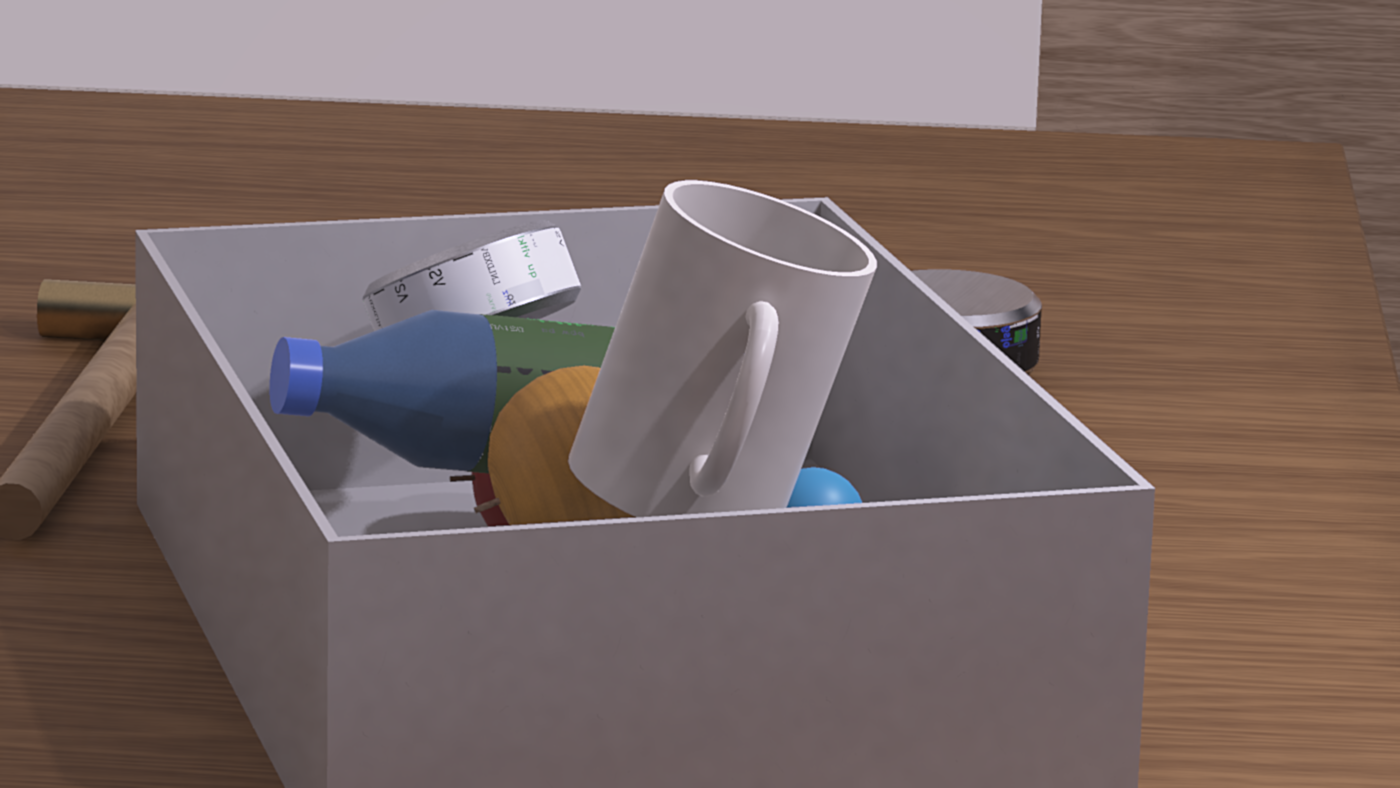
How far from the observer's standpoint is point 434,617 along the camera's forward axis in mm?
1718

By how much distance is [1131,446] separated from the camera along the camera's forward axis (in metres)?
2.21

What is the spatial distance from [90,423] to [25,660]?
0.24m

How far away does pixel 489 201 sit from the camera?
2579 millimetres

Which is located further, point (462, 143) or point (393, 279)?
point (462, 143)

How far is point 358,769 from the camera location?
1727mm

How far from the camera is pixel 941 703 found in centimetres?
178.0

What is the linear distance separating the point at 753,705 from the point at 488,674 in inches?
3.87

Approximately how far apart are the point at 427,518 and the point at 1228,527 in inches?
13.34

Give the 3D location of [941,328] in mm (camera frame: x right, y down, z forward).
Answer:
(96, -26, 1990)

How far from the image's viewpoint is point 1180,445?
2.22 m

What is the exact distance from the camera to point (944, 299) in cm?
230.4

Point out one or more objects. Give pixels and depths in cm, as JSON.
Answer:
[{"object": "mug", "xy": [721, 355], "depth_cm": 178.4}, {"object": "can", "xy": [482, 278], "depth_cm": 198.7}]

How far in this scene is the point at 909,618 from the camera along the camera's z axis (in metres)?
1.77

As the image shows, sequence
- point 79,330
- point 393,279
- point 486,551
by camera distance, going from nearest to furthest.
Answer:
point 486,551, point 393,279, point 79,330

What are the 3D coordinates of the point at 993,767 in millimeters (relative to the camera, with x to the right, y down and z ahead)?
(106, 134, 1794)

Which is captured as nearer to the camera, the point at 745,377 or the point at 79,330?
the point at 745,377

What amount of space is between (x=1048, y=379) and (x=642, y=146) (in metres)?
0.45
